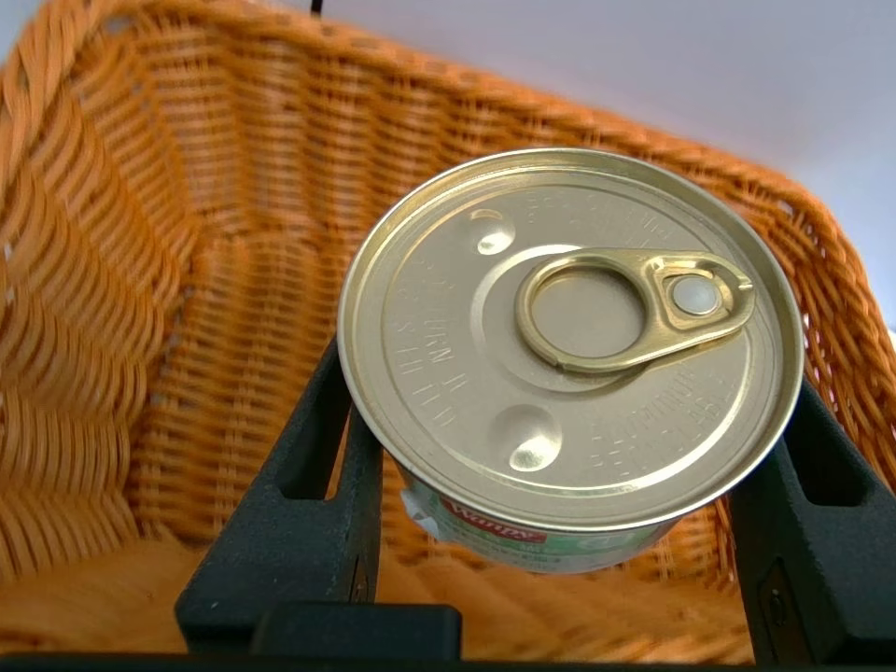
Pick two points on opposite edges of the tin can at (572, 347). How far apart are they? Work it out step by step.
True size: about 7.0 cm
Edges: (381, 442), (768, 250)
Size in the image = sqrt((768 - 381)^2 + (442 - 250)^2) = 432 px
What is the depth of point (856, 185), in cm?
28.0
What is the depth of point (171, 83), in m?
0.193
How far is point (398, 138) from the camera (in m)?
0.222
